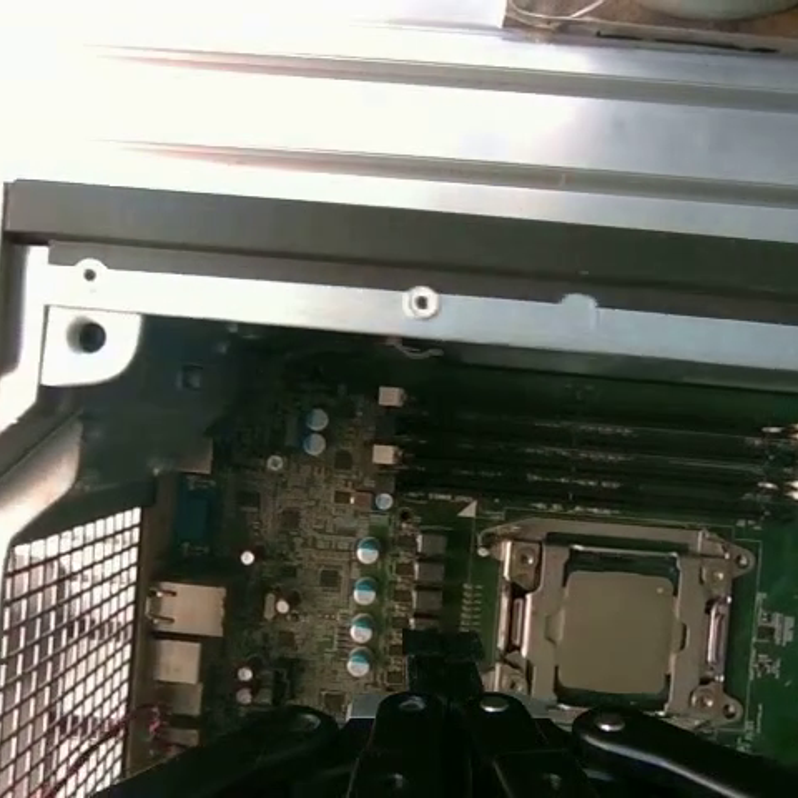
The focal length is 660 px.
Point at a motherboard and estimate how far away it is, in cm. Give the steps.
Position in the image: (704, 557)
Endpoints: (545, 706), (576, 377)
Apparent size = sqrt((576 - 545)^2 + (706 - 377)^2) = 330 px
Actual size: about 12.3 cm
Distance from the camera = focal length * actual size / apparent size = 660 * 12.3 / 330 = 24.6 cm
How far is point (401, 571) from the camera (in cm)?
25.0
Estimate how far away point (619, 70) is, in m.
0.275
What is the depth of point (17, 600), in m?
0.147
